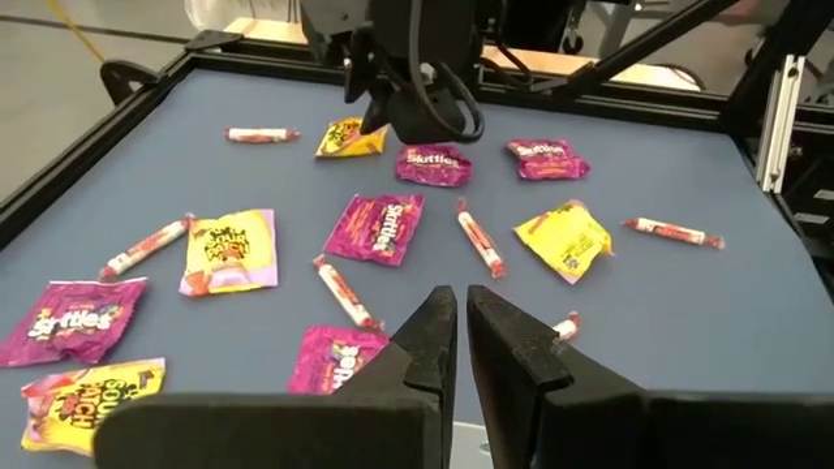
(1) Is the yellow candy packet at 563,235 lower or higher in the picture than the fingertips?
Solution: higher
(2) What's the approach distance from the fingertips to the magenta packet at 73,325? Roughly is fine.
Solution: 17 cm
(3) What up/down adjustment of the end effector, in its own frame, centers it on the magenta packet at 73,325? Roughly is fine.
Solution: 11 cm down
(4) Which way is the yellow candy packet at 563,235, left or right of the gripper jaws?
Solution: right
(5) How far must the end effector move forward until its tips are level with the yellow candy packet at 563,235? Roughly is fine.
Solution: 26 cm
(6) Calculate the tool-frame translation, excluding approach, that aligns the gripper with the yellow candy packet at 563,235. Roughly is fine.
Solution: 12 cm right, 7 cm down
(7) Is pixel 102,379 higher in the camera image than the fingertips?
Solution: no
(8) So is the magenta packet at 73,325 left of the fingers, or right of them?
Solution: left
